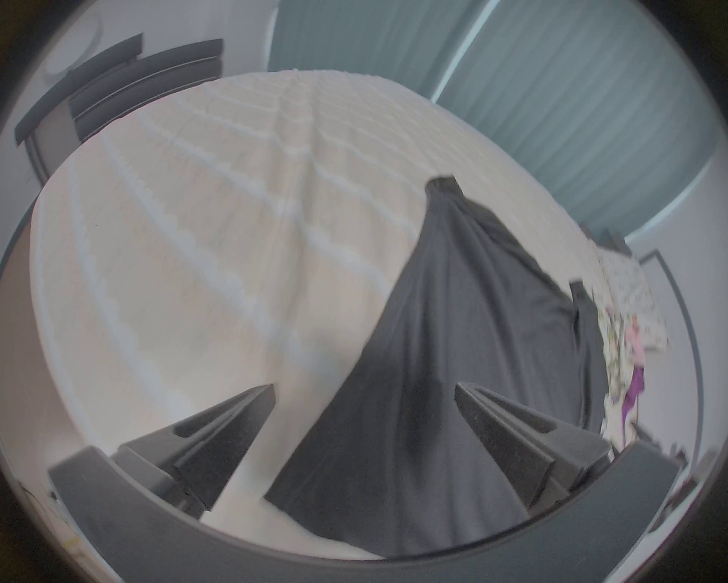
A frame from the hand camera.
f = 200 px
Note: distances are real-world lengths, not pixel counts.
The spot at pixel (273, 285) lies at a distance from the spot at pixel (415, 140) of about 37 cm.
The distance from the spot at pixel (328, 362) to the spot at pixel (319, 287) is 5 cm.
From the viewpoint of this photo, the spot at pixel (328, 362) is 11 cm away.
Checking the spot at pixel (495, 387) against the spot at pixel (427, 177), the farther from the camera turns out to be the spot at pixel (427, 177).
A string stretched from the spot at pixel (495, 387) to the spot at pixel (427, 177) would measure 27 cm.
Along the camera's viewing axis, the spot at pixel (273, 285) is 12 cm out.
In the depth comparison of the spot at pixel (417, 337) and the spot at pixel (415, 140), the closer one is the spot at pixel (417, 337).
